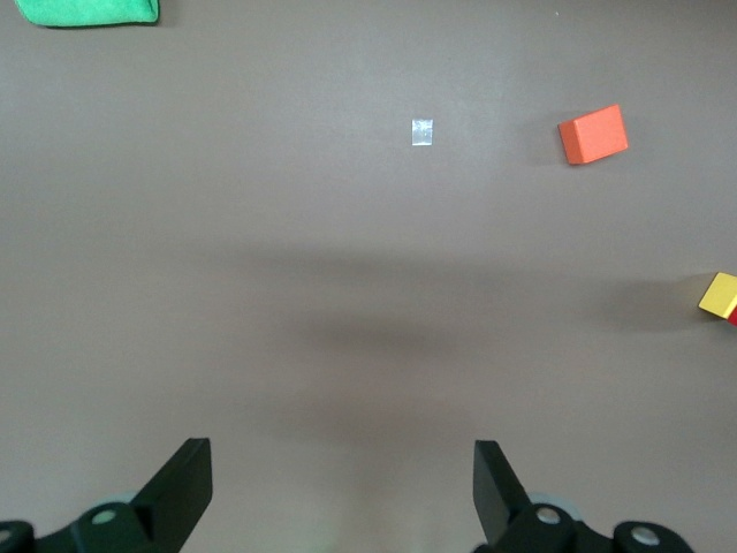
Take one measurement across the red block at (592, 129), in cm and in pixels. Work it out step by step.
Physical size: about 4.9 cm
Opposite edges: (587, 114), (601, 157)
Size in the image = sqrt((601 - 587)^2 + (157 - 114)^2) = 45 px
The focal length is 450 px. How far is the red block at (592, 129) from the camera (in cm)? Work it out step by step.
Distance from the camera = focal length * physical size / size in the image = 450 * 4.9 / 45 = 49.0 cm
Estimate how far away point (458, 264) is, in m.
0.575
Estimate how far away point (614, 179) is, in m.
0.537
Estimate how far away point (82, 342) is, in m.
0.635
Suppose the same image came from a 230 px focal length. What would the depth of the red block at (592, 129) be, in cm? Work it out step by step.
Distance from the camera = focal length * physical size / size in the image = 230 * 4.9 / 45 = 25.0 cm
